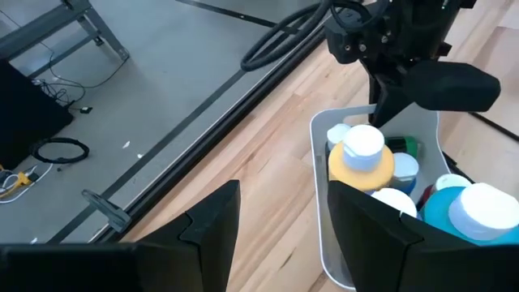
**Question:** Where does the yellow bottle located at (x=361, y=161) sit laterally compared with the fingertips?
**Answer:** 5.7 centimeters to the right

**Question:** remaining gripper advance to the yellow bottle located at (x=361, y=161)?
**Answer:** 6.7 centimeters

